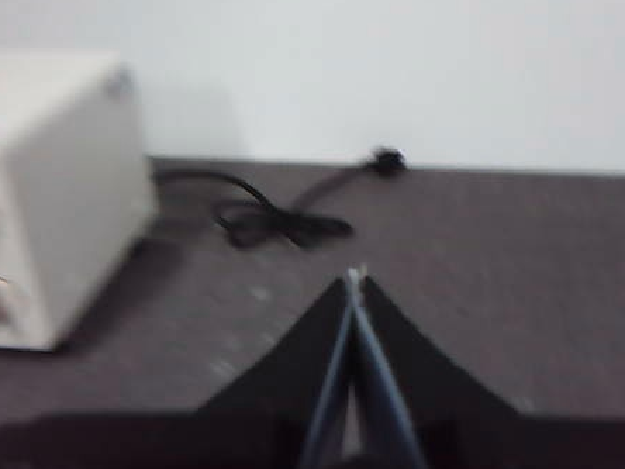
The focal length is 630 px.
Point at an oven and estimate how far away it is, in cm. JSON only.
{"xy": [14, 193], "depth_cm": 43.1}
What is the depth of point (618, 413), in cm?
46.3
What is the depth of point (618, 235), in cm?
66.4
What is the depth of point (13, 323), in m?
0.47
